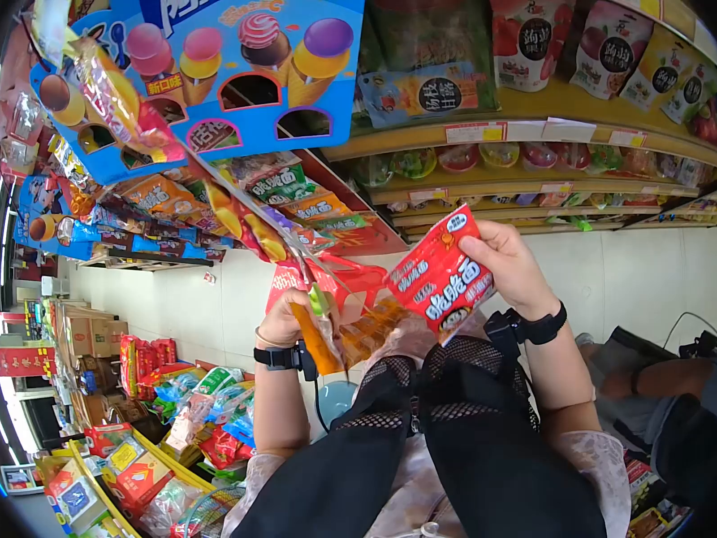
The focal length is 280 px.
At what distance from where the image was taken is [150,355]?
1716 millimetres

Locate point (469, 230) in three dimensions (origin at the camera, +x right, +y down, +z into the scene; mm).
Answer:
(112, -38, 260)

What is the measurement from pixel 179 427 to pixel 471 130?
190.9 cm

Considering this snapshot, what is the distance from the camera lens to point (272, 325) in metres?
0.366

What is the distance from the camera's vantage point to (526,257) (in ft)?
0.794

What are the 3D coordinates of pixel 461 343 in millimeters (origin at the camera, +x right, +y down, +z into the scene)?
(168, 123, 419)

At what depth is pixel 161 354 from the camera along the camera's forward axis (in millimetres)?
1793

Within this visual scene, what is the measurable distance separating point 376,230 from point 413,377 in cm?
62.9

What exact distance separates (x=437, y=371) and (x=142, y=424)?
7.188ft

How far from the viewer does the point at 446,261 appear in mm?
274

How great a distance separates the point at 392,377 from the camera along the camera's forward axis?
16.05 inches

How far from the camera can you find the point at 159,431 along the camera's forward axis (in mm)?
1350

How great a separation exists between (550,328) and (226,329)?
6.427ft

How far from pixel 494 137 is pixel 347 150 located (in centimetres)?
22.5

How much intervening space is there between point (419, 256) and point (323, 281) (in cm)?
77.4

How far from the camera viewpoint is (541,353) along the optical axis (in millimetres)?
266

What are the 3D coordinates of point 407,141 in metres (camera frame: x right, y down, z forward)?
(0.071, -0.184, 0.363)

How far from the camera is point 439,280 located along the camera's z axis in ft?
0.911
